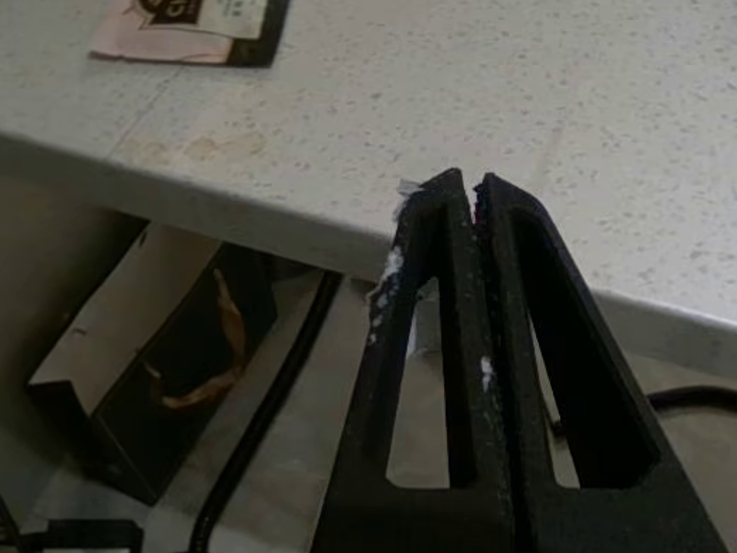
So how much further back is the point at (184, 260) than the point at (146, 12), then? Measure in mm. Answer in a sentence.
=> Relative to the point at (146, 12), the point at (184, 260) is further back by 669 millimeters.
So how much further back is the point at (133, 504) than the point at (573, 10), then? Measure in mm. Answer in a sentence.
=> Relative to the point at (573, 10), the point at (133, 504) is further back by 779 millimeters.
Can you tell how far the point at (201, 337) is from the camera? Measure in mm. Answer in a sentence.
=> The point at (201, 337) appears at a camera distance of 1140 millimeters.
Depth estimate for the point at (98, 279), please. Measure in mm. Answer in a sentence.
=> Relative to the camera, the point at (98, 279) sits at a depth of 1186 millimeters.
